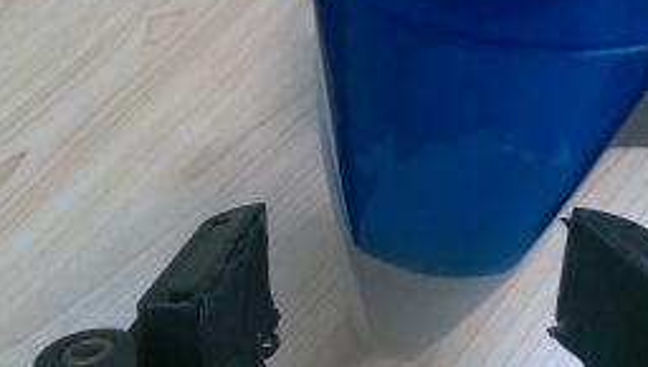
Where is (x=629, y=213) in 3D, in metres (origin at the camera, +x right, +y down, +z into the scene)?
(0.113, 0.011, 0.194)

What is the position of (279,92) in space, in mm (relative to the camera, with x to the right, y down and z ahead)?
(-17, -36, 223)

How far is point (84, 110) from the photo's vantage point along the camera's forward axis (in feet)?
0.743

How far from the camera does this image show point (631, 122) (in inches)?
7.33

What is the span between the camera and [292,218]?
204 mm

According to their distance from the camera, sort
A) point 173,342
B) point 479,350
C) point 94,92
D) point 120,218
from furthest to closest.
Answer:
point 94,92
point 120,218
point 479,350
point 173,342

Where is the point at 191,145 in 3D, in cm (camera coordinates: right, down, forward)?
(-5.0, -1.4, 21.7)

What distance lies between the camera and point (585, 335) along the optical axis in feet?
0.300

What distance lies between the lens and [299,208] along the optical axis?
20.5 centimetres

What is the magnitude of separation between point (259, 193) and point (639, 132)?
0.461 ft

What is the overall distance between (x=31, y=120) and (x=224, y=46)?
8.0 centimetres

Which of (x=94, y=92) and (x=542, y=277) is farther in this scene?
(x=94, y=92)

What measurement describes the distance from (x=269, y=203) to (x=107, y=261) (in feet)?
0.202

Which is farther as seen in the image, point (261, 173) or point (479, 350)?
point (261, 173)

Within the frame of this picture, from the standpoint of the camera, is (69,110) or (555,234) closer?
(555,234)

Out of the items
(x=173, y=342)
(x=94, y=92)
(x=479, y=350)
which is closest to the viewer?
(x=173, y=342)

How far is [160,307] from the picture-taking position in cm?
7.3

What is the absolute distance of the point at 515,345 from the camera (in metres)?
0.181

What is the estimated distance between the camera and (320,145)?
214 millimetres

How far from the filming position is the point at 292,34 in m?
0.233

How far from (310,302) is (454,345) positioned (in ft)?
0.171

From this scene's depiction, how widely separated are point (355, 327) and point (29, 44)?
177 mm
